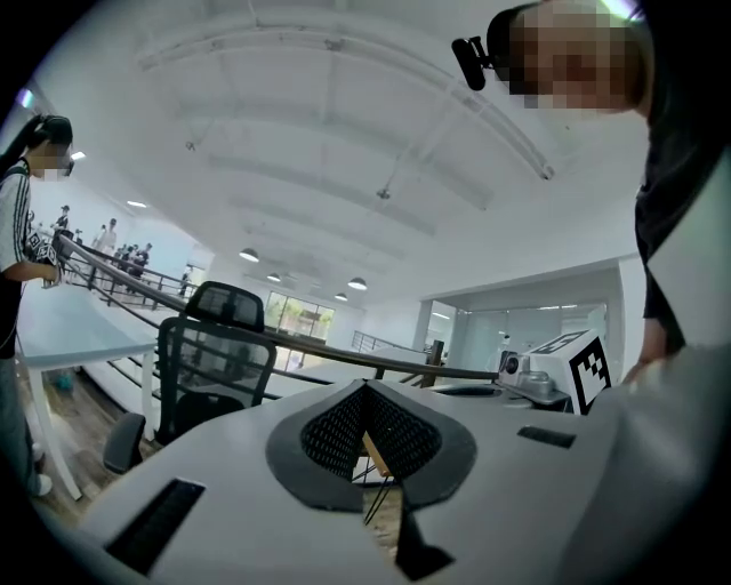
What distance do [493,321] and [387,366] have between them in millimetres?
3879

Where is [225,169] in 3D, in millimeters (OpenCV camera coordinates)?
(-3234, -2968, 2841)

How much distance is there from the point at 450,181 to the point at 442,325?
3.527 meters

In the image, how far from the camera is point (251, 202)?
3825 millimetres

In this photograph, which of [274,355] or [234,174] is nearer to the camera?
[274,355]

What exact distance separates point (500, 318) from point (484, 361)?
111.9cm

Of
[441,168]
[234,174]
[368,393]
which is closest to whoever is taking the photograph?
[368,393]

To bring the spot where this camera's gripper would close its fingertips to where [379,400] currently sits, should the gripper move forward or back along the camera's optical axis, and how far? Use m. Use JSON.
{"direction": "back", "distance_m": 0.023}

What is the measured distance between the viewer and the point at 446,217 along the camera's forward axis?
318.7 centimetres

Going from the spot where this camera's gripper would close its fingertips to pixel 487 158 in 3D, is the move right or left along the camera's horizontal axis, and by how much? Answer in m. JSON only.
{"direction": "right", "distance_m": 1.817}

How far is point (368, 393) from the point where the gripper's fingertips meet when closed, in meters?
0.016

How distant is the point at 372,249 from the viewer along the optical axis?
15.200 ft

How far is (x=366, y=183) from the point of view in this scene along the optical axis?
9.864 ft

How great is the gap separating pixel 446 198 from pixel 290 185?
3282 millimetres

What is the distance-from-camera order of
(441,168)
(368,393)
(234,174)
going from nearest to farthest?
1. (368,393)
2. (441,168)
3. (234,174)

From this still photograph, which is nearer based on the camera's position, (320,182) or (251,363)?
(251,363)

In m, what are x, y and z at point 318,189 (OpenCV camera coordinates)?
(-0.989, -2.332, 3.339)

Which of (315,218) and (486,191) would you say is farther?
(315,218)

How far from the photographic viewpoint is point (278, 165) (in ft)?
9.302

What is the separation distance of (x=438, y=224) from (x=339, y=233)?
244.7cm

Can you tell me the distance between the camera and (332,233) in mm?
4368

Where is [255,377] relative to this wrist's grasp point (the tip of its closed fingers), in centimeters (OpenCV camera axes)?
(-52.2, 33.6, 58.5)

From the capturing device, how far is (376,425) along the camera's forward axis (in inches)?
3.44

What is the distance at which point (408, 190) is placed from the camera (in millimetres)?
2869

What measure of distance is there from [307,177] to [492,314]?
17.451ft

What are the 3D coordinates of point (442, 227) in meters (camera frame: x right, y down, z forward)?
(1.799, -1.550, 3.572)

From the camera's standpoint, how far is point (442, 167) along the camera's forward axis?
2213mm
